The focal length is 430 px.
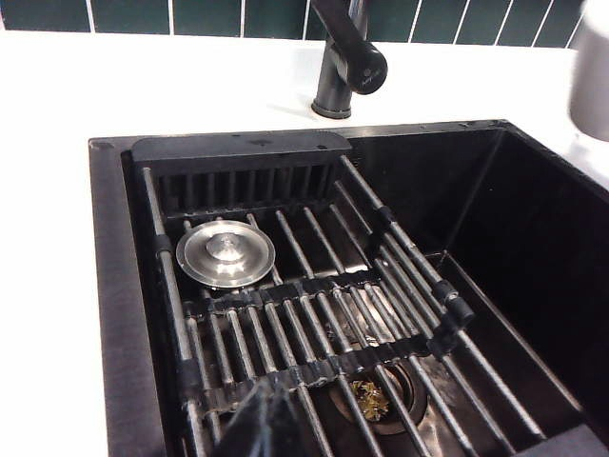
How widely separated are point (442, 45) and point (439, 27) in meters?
0.028

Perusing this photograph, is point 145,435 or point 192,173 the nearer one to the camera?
point 145,435

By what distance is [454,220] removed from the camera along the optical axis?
62.4 cm

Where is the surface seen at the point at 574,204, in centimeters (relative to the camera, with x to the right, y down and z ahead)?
(28.7, -2.8, 47.6)

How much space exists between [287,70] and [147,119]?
0.186 meters

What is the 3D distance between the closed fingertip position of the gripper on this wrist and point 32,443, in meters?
0.162

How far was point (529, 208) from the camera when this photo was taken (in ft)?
1.722

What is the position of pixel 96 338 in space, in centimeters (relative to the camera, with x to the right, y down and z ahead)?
(-11.8, 5.9, 23.7)

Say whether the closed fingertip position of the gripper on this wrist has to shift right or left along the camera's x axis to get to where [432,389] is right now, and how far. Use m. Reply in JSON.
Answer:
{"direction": "right", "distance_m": 0.101}

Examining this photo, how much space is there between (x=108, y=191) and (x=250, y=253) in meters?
0.125

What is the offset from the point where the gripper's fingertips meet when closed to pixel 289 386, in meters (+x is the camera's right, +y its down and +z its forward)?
(-0.007, 0.073, 0.213)

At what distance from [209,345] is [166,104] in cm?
26.9

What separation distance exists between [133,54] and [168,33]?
4.4cm

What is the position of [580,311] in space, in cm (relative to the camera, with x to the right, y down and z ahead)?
(29.7, 9.1, 48.1)

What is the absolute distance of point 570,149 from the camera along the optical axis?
54.4 centimetres

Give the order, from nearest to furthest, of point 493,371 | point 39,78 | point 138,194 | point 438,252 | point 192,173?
point 493,371 < point 138,194 < point 192,173 < point 39,78 < point 438,252

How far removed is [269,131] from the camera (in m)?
0.441

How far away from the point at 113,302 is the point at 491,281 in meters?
0.493

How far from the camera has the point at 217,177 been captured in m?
0.412

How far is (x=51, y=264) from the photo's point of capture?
27.2 centimetres

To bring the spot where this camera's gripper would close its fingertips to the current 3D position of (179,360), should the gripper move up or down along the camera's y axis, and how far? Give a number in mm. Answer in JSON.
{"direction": "down", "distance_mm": 35}

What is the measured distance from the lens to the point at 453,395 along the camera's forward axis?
0.483 meters

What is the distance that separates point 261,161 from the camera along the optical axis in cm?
41.2

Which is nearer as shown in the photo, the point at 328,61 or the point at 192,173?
the point at 192,173

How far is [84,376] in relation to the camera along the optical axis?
219mm

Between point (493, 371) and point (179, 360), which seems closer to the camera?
point (179, 360)

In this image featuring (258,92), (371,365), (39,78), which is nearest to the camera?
(371,365)
